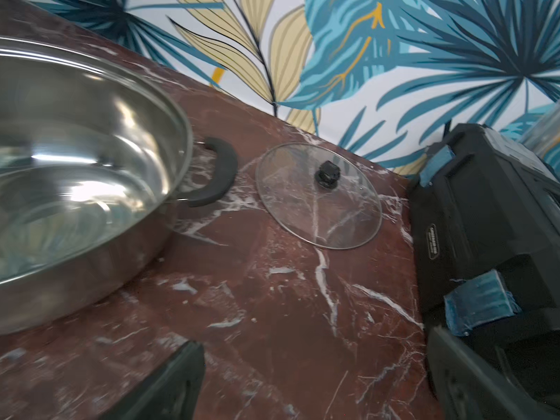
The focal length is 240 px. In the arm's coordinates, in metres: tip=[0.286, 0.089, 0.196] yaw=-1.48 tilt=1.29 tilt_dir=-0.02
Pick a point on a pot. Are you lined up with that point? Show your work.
Pot: at (89, 140)
Spot straight below the gripper: (247, 412)
Error right in the image ≈ -0.241 m
Error up in the image ≈ 0.216 m
Image right, in the arm's axes = (cos(yaw), sin(yaw)) = (cos(-1.48), sin(-1.48)) = (0.091, -0.996)
Image up, in the arm's axes = (-sin(yaw), cos(yaw)) = (0.996, 0.091)
Move = error right × image right + error up × image up = -0.241 × (0.091, -0.996) + 0.216 × (0.996, 0.091) = (0.193, 0.260) m
Target = tip + move = (0.286, 0.089) + (0.193, 0.260) = (0.479, 0.349) m
Distance to move = √(0.193² + 0.260²) = 0.324 m
Lined up (within 0.02 m)? 0.324 ≥ 0.02, so no
